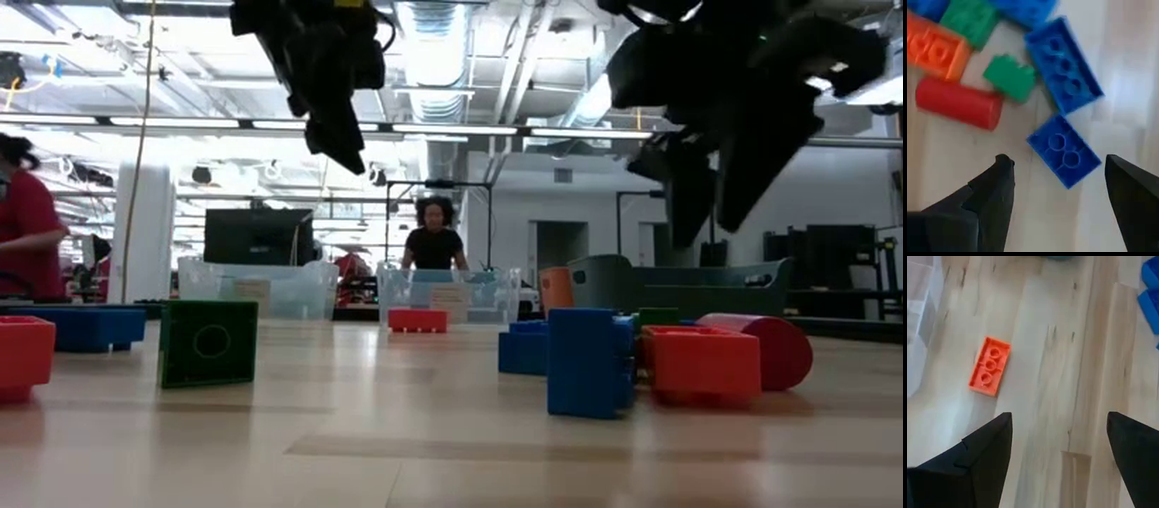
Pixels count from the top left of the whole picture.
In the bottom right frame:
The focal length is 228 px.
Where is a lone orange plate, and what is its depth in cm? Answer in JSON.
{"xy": [989, 366], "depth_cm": 26.6}
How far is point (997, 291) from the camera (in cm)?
30.5
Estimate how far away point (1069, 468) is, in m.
0.279
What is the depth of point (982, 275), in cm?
30.5
